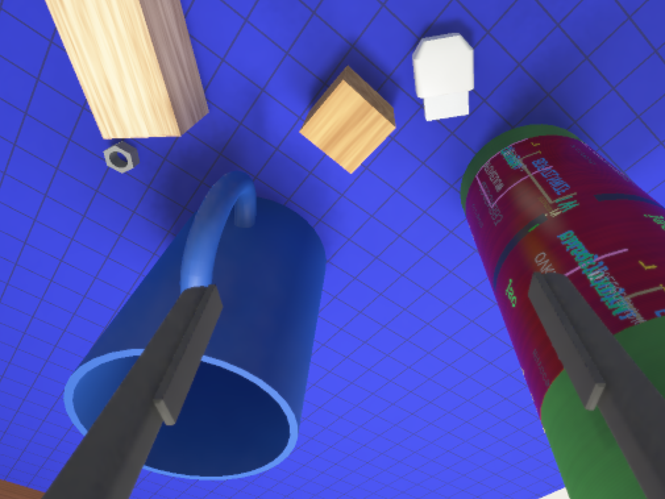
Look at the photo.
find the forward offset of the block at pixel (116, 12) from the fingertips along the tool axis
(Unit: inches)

approx. 3.3in

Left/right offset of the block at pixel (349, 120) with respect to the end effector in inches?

left: 0.3in

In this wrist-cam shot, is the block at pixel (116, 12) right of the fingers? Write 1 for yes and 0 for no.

0

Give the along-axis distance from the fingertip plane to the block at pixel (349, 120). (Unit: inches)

approx. 3.4in

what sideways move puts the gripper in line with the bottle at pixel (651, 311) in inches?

right: 2.5in

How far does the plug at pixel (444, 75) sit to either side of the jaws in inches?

right: 1.2in

